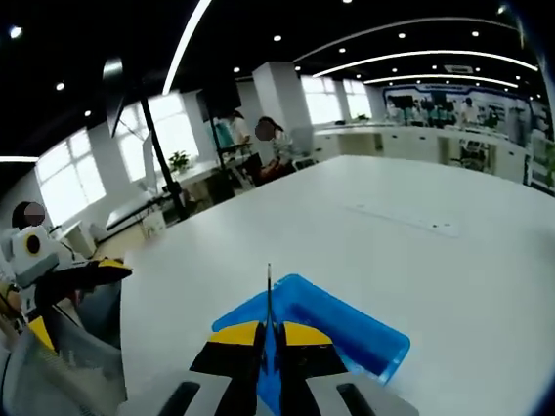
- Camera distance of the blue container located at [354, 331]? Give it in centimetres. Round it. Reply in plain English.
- Seen from the camera, the blue container located at [354, 331] lies at a depth of 17cm.
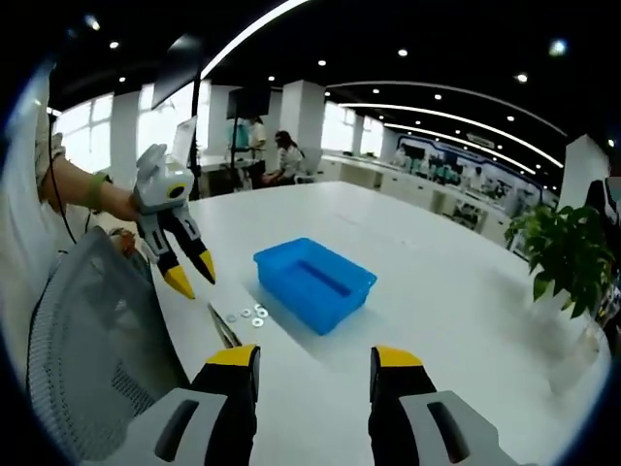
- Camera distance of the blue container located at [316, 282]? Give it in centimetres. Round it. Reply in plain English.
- Seen from the camera, the blue container located at [316, 282] lies at a depth of 36cm.
